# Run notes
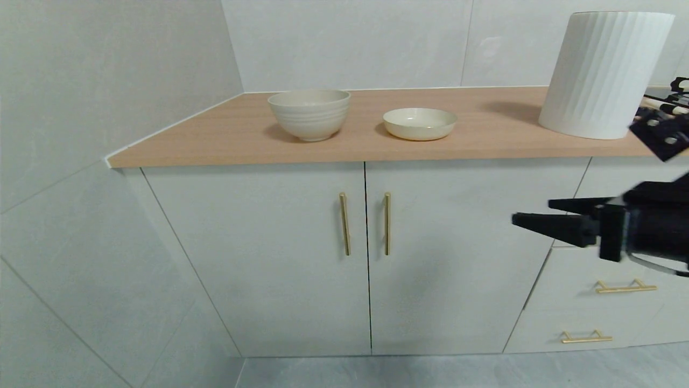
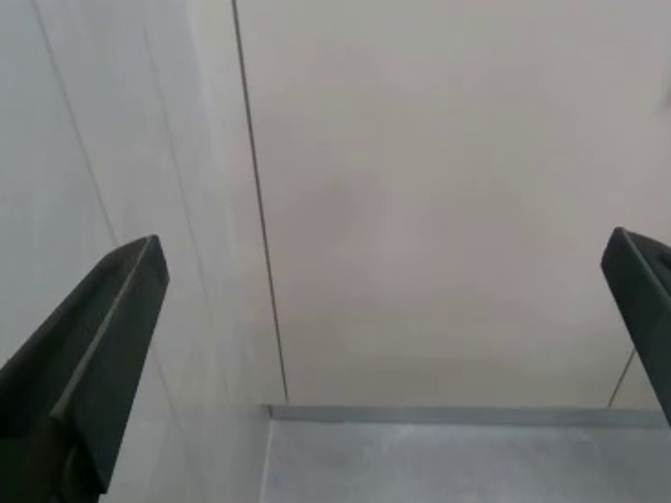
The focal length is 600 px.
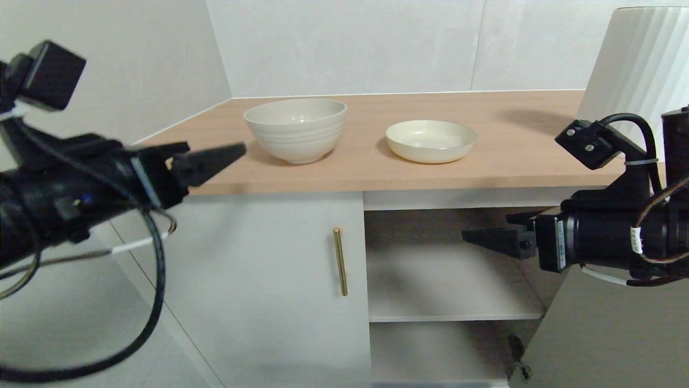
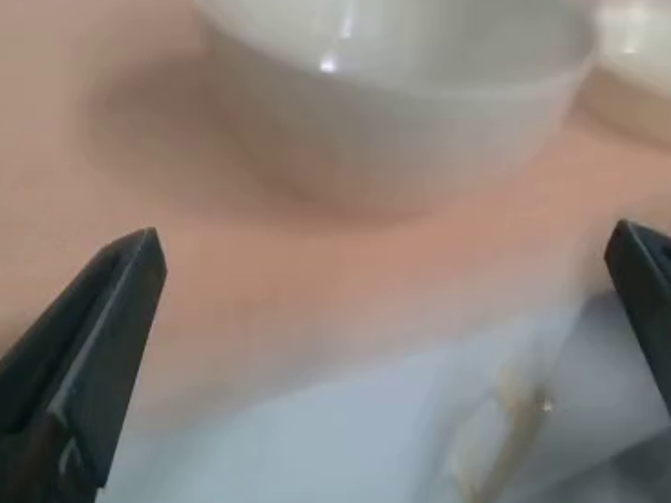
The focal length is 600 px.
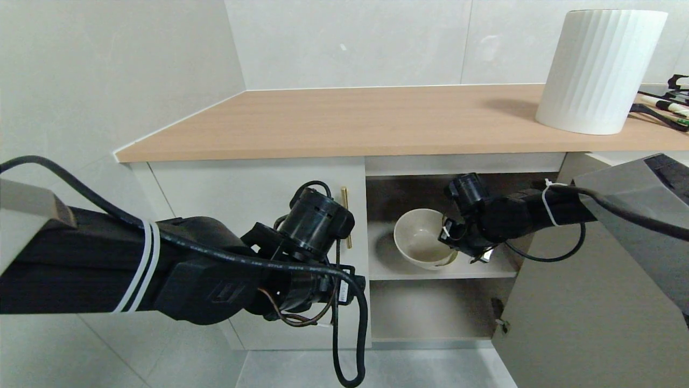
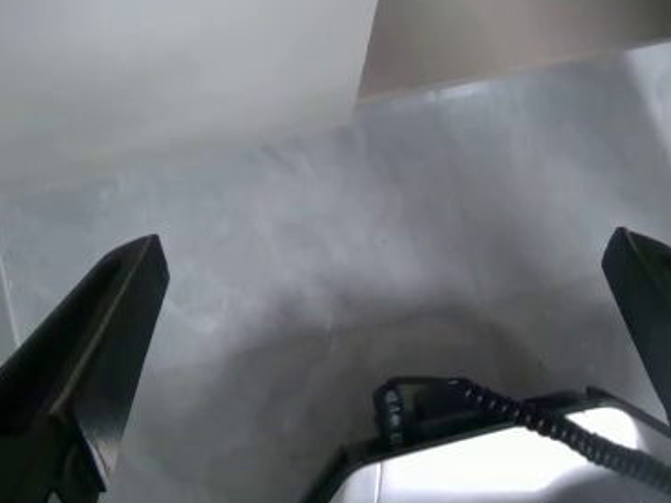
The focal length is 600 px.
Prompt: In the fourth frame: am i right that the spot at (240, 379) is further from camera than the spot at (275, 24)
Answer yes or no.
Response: No.

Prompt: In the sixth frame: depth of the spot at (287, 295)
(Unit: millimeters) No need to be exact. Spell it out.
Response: Seven hundred thirty-three millimetres.

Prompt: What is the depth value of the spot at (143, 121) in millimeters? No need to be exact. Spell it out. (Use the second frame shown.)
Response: Three hundred sixty-one millimetres.

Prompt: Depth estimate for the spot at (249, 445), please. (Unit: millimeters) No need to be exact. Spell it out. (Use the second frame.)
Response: Six hundred fifty-five millimetres.

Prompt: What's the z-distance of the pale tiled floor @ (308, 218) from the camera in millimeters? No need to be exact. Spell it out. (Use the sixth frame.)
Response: Seven hundred thirty-eight millimetres.

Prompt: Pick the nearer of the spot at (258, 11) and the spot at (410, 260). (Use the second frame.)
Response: The spot at (258, 11).

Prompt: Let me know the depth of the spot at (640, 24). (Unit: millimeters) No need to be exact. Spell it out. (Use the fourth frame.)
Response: Three hundred ninety millimetres.

